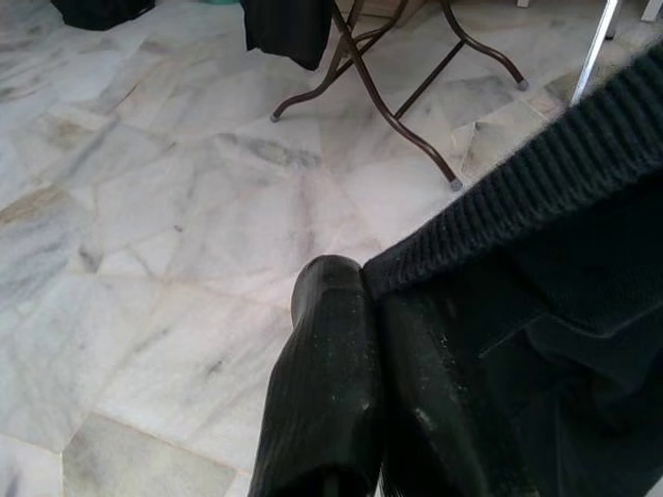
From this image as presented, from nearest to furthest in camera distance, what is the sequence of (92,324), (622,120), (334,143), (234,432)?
(622,120)
(234,432)
(92,324)
(334,143)

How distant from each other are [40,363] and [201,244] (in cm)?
40.7

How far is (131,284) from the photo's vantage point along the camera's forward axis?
95.0 centimetres

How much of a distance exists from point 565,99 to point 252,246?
3.036 ft

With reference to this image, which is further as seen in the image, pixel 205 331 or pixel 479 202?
pixel 205 331

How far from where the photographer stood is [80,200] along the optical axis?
3.725 ft

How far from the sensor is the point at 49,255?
1.03m

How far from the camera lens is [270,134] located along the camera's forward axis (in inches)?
47.28

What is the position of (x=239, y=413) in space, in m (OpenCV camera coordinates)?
(-0.177, 0.304, 0.764)

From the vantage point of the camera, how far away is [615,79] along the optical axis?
2.50 inches

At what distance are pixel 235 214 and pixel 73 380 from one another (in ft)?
1.61

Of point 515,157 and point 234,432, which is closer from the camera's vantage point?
point 515,157

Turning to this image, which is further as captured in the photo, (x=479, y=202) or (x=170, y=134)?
(x=170, y=134)

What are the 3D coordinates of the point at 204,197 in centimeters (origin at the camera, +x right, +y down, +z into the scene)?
(-34.1, -13.0, 108.1)

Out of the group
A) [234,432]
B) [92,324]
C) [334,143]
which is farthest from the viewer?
[334,143]

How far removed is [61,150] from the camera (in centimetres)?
127.9

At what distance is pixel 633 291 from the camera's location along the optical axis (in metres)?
0.08

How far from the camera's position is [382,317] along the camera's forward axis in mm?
67

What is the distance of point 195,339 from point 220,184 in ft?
1.41

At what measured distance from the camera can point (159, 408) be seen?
0.79m

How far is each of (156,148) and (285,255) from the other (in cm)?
58.4

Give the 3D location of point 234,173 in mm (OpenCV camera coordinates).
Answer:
(-273, -199, 1121)

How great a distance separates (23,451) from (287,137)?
0.92 m
